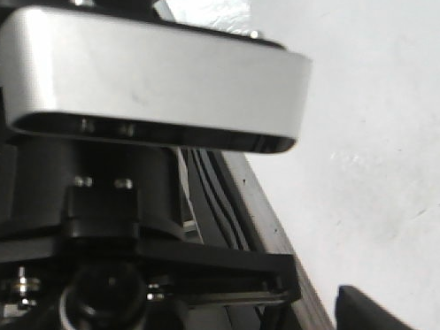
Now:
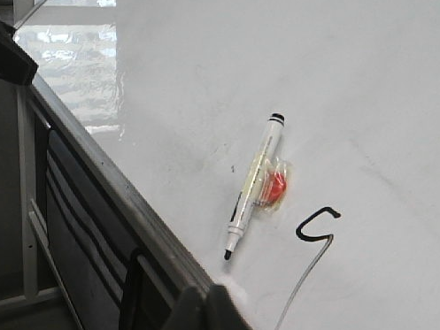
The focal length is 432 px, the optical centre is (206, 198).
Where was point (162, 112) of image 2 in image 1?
[333, 116]
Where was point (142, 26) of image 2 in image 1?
out of view
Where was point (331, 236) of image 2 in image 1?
out of view
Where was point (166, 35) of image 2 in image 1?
out of view
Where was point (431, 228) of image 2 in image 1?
out of view
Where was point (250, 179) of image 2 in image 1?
out of view
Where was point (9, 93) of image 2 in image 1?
hidden
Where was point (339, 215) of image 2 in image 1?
out of view
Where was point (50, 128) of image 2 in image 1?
hidden
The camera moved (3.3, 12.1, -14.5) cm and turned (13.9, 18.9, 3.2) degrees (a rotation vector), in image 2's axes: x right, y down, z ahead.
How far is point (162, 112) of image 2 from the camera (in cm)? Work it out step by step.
In image 1: (333, 116)
Lens distortion: small
With the camera's turn undone = (333, 116) rotated by (-13.9, -18.9, -3.2) degrees = (184, 221)
Shift in y = 221 - 112 = 109 px
Pixels from centre = 221 - 198 = 23 px
Depth = (focal length * move down - pixels from centre * move ahead) / shift = (432 * 12.1 - 23 * (-14.5)) / 109 = (5227.2 - (-333.5)) / 109 = 5560.7 / 109 = 51.0 cm
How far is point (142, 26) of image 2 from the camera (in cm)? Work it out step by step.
In image 1: out of view, so can't triangulate
Depth ~ 63.6 cm
